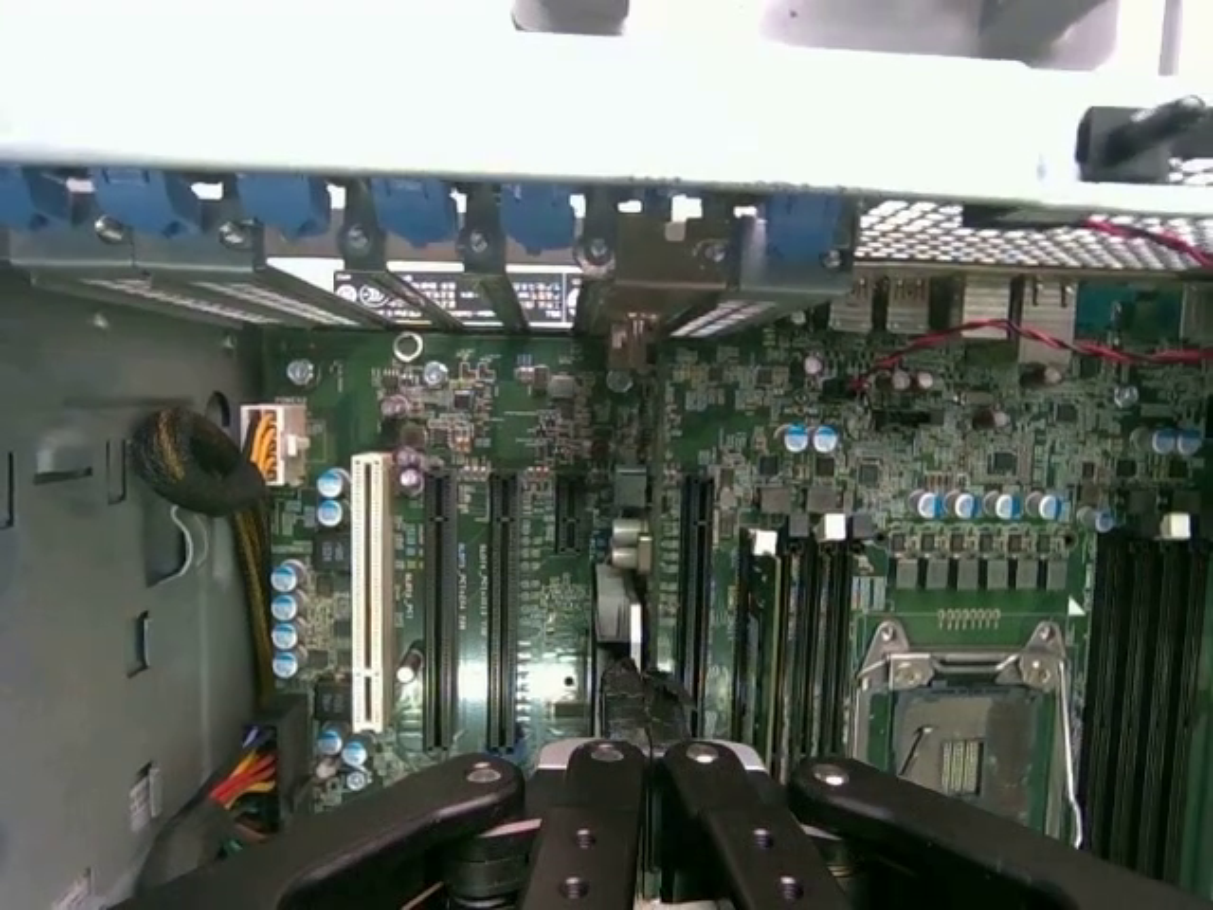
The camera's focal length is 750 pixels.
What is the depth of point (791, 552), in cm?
23.5
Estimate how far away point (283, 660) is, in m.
0.231
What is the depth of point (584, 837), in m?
0.084
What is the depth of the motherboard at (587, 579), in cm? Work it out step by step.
Physical span ≈ 27.4 cm
Edges: (276, 591), (1105, 560)
Span in the image = sqrt((1105 - 276)^2 + (591 - 560)^2) = 830 px
Depth = focal length * physical span / span in the image = 750 * 27.4 / 830 = 24.8 cm
